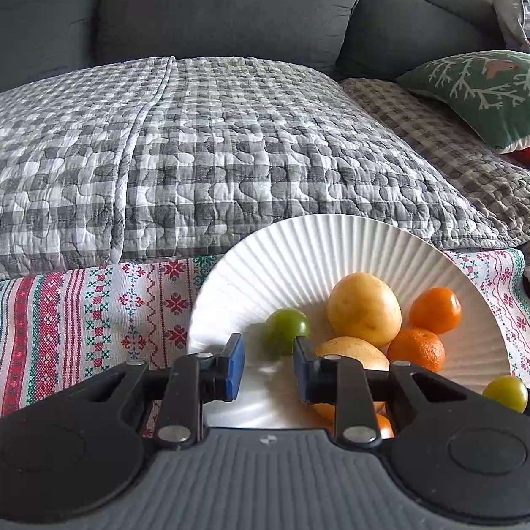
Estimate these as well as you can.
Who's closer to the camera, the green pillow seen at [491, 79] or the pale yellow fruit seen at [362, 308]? pale yellow fruit
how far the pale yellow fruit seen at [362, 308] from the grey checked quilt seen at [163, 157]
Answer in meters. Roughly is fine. 0.19
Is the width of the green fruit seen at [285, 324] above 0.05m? no
